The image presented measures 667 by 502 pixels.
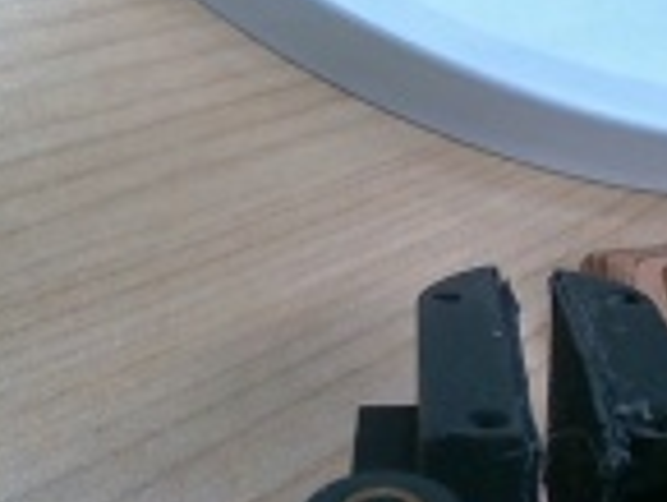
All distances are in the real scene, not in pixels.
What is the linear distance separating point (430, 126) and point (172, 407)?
5.8 cm

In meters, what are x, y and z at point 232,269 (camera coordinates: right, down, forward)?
(-0.012, 0.002, 0.123)

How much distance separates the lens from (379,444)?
0.084 meters

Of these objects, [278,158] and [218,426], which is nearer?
[218,426]

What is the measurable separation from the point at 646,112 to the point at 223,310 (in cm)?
6.8

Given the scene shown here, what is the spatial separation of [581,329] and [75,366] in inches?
2.17

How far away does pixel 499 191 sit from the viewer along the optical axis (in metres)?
0.141

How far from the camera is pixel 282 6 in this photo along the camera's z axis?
0.462ft

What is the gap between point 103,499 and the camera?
102 millimetres

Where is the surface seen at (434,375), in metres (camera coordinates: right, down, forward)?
(0.009, 0.010, 0.082)

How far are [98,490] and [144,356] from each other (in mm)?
17

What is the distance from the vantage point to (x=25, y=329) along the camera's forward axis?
111 millimetres

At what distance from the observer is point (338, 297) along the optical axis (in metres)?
0.124

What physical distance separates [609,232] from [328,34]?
4.8 centimetres

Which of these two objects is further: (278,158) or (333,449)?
(278,158)

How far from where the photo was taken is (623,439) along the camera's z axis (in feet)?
0.233

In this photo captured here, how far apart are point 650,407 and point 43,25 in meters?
0.098

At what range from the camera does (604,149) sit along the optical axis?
14.2 cm

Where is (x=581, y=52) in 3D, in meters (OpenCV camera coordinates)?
(0.037, -0.029, 0.148)

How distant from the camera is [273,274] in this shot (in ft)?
0.406
